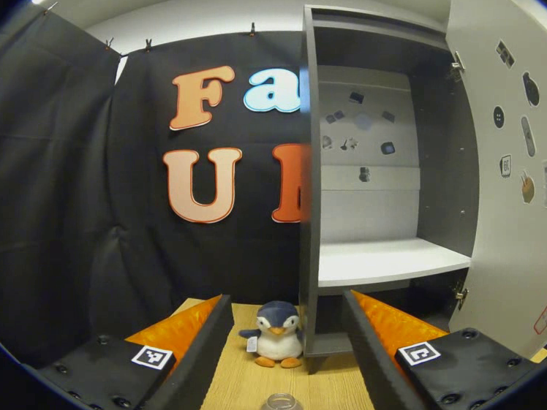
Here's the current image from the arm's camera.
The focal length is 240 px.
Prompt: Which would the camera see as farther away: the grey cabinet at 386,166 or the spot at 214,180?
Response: The spot at 214,180, I'd say.

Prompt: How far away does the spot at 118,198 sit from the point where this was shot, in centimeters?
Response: Estimated at 83.1 centimeters.

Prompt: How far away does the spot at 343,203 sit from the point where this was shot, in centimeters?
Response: About 64.1 centimeters from the camera.

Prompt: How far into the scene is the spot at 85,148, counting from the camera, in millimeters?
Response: That's 704 millimeters.

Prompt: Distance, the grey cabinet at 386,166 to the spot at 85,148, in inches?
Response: Close to 44.0 inches.

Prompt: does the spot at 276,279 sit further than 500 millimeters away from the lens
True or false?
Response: true

